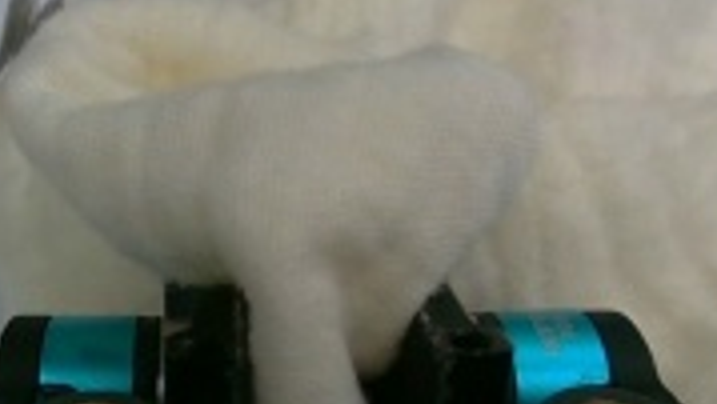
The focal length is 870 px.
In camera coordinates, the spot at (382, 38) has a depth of 5.8 inches.
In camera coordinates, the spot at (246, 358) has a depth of 3.2 inches.
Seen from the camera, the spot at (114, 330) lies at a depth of 3.3 inches.
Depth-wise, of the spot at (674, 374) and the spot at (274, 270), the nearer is the spot at (274, 270).
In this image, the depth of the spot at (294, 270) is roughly 3.4 inches.
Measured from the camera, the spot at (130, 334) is 3.3 inches away.
